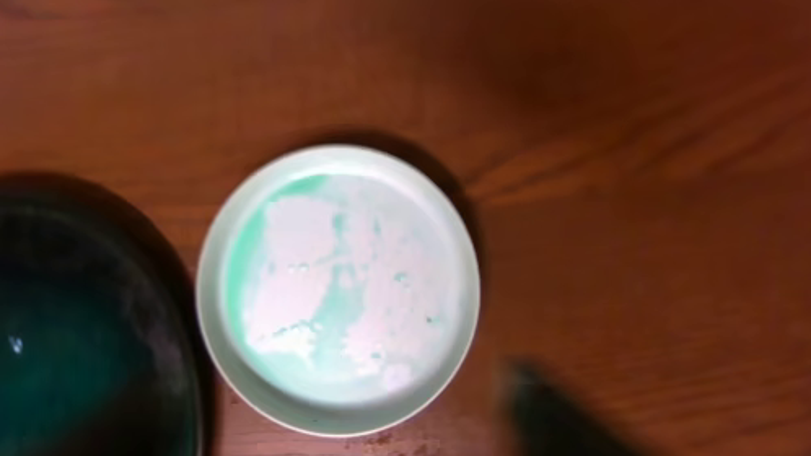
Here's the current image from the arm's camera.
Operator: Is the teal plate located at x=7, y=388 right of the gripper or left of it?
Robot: From what I can see, left.
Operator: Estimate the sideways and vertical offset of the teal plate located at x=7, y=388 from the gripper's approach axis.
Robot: It's 25.0 cm left and 22.3 cm down.
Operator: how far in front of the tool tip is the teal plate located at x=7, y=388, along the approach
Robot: 23.4 cm along the approach axis.
